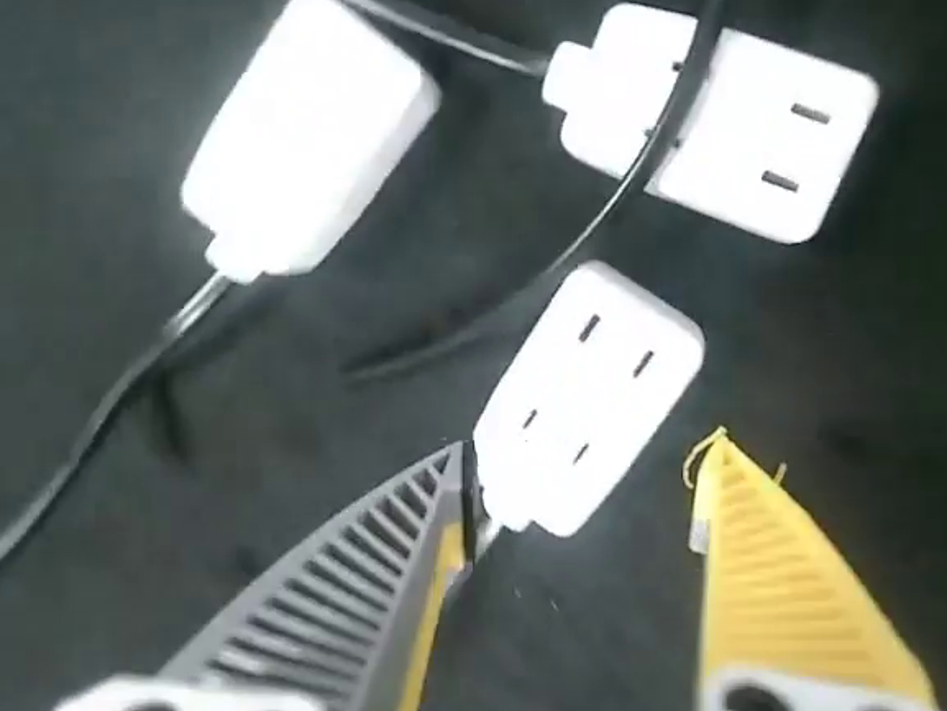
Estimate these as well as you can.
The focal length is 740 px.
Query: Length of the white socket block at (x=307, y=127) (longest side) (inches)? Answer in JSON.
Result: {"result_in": 2.3}
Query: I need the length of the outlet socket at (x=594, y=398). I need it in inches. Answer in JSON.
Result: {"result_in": 2.3}
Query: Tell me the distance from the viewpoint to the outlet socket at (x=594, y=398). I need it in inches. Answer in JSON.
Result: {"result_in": 5.6}
